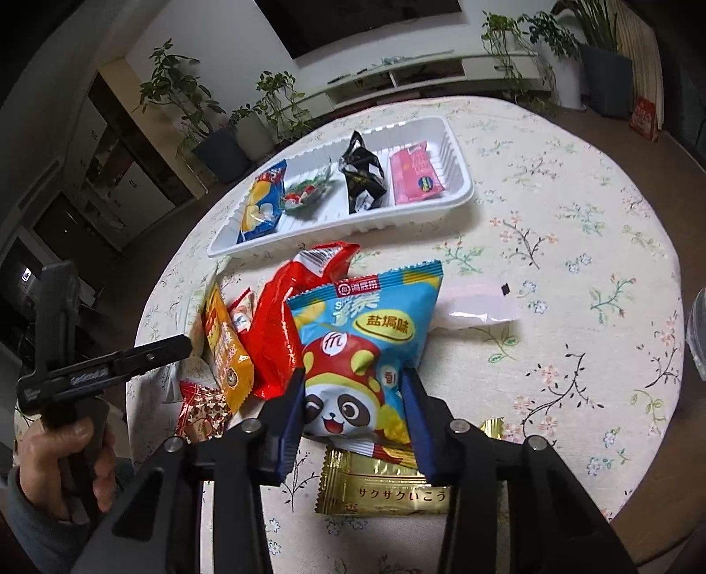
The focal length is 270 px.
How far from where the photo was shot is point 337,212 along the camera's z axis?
0.846 ft

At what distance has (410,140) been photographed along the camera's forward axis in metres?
0.276

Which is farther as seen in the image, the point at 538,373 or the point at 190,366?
the point at 190,366

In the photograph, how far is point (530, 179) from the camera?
18.2 cm

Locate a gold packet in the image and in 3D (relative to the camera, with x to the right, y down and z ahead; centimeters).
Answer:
(388, 495), at (1.5, 8.1, 9.5)

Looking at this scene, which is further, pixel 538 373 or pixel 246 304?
pixel 246 304

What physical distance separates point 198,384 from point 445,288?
182mm

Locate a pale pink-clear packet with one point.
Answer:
[477, 305]

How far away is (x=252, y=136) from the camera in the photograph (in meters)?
1.852

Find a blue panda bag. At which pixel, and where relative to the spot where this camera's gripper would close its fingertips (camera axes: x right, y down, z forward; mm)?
[366, 336], offset (4, -24, -20)

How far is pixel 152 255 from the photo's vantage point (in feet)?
7.651

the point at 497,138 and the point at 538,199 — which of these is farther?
the point at 497,138

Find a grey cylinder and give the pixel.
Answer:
(700, 327)

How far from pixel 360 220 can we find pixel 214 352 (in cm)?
14.9

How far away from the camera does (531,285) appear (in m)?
0.136

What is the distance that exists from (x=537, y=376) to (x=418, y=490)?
7.9 cm

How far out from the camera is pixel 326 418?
0.099 m

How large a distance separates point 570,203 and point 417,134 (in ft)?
0.637

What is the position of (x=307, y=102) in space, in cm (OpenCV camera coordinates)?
(-34.6, -153.4, 159.2)

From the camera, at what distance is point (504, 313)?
0.121 m

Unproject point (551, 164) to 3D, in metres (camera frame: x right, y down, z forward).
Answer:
(0.190, -0.136, 0.181)
